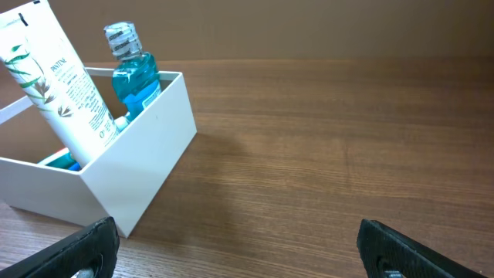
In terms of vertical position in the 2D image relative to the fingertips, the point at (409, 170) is further up.
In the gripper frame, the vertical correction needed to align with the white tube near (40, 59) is 4.9 centimetres up.
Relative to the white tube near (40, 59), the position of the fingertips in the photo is lower.
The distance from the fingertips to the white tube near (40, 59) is 19.4 centimetres.
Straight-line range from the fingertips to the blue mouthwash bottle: 24.4 centimetres.
